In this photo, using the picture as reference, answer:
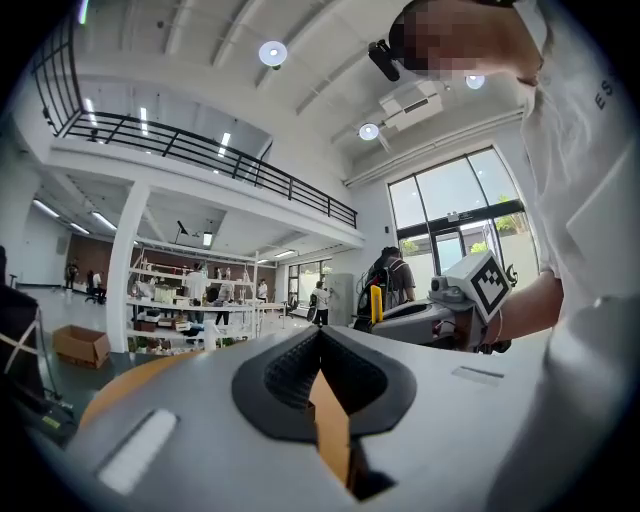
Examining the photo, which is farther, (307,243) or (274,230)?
(307,243)

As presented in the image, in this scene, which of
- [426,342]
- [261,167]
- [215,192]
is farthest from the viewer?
[261,167]

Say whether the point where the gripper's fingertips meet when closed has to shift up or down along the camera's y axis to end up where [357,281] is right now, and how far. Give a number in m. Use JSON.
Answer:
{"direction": "down", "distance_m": 0.835}

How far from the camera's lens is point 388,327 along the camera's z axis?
0.501ft

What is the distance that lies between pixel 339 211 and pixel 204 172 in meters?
3.753

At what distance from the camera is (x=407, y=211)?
4101 mm

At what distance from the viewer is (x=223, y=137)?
3438 mm

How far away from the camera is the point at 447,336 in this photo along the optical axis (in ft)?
0.447

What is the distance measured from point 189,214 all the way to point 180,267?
10.954 ft

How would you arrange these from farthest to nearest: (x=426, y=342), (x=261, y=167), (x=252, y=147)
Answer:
(x=252, y=147), (x=261, y=167), (x=426, y=342)

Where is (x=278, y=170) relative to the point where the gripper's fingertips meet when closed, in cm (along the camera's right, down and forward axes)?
(-93.6, -192.8, 296.9)

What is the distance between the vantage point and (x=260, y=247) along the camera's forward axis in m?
5.154

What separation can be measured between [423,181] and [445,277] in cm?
518.1

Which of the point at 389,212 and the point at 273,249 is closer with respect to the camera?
the point at 389,212

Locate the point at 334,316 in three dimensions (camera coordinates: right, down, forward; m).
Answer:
(0.471, 2.030, 4.673)

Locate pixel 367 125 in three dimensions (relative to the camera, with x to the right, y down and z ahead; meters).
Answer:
(1.216, -3.293, 3.088)

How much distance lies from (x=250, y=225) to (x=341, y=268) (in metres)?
3.305

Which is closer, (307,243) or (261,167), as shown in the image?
(261,167)

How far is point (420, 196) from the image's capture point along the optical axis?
12.551 feet

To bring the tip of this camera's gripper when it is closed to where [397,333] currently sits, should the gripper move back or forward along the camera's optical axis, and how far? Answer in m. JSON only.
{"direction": "forward", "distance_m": 0.039}

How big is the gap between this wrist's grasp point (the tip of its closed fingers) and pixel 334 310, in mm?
4960

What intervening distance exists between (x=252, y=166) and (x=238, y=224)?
1381 millimetres

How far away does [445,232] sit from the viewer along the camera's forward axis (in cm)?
329.6

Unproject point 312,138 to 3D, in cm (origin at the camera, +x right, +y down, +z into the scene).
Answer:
(-23.4, -364.5, 408.7)

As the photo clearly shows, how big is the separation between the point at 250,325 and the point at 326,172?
466.2cm

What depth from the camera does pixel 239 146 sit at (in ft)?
13.333

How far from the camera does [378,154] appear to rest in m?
4.413
